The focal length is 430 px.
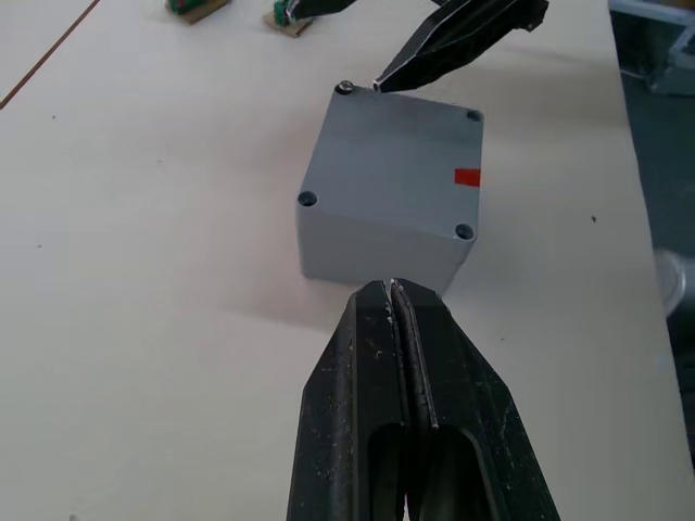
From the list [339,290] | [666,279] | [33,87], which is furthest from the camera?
[666,279]

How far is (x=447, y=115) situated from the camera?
0.190 meters

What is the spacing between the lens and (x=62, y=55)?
0.286 m

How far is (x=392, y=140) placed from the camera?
18.0 centimetres

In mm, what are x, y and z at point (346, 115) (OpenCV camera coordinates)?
(-1, -62, 186)

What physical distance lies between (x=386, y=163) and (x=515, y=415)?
0.420ft

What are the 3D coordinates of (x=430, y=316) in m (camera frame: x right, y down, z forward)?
(0.014, 0.010, 0.074)

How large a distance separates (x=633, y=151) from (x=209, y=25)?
307mm

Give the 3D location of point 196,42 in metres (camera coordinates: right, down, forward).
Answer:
(-0.108, -0.153, 0.299)

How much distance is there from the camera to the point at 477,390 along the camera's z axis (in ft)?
0.208

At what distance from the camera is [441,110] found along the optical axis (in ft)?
0.626

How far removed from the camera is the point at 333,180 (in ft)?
0.551

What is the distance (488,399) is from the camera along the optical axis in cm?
6.2

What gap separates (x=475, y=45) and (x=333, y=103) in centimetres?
6.4

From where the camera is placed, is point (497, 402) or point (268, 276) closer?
point (497, 402)

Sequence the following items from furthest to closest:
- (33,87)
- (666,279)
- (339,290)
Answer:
(666,279) > (33,87) > (339,290)

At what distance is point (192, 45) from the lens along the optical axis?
29.8 centimetres

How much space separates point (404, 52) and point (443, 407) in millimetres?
158

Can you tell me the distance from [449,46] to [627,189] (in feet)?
0.524

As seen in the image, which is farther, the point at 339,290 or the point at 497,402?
the point at 339,290

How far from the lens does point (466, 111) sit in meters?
0.192

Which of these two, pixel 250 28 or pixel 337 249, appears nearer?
pixel 337 249
